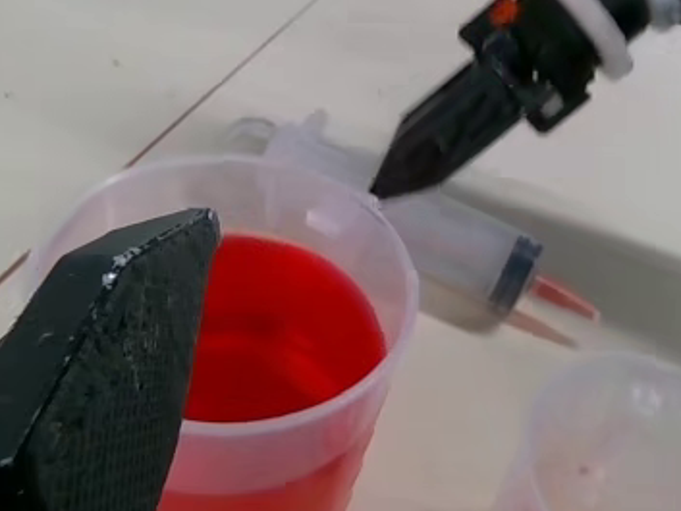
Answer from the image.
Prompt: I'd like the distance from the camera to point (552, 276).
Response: 343 mm.

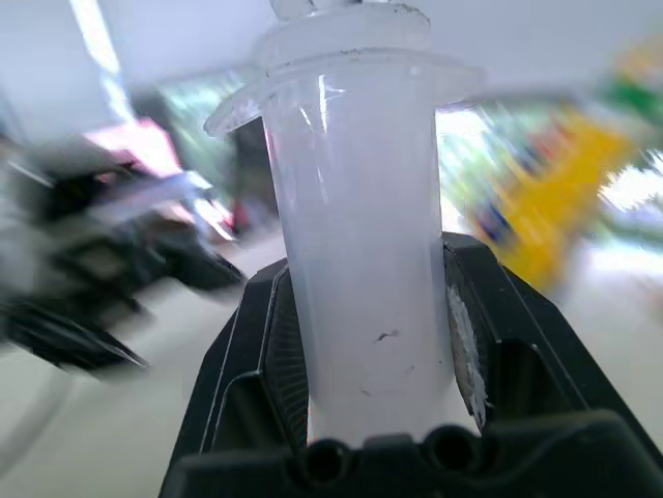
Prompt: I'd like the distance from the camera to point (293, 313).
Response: 86 mm.

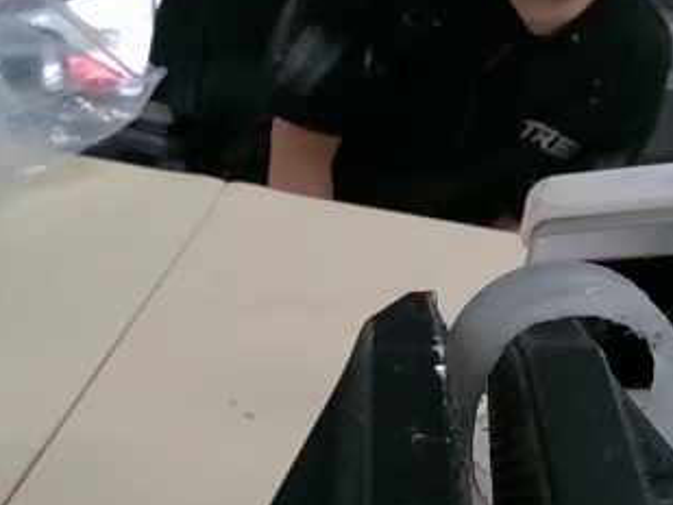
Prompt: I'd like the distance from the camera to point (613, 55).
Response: 911 mm.

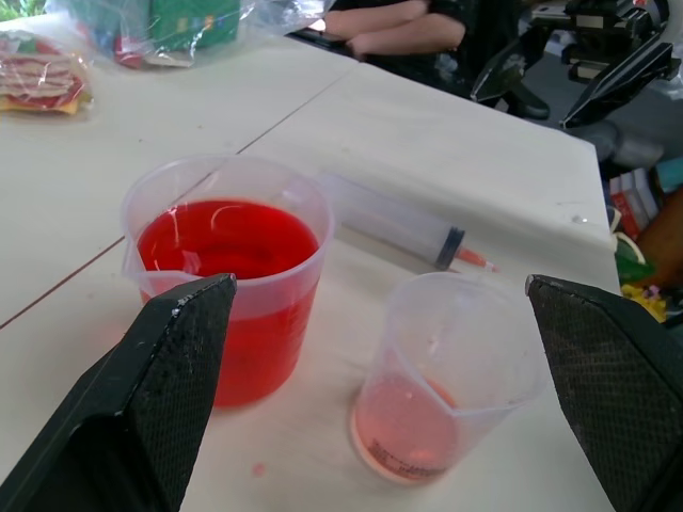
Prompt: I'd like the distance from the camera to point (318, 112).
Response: 509 mm.

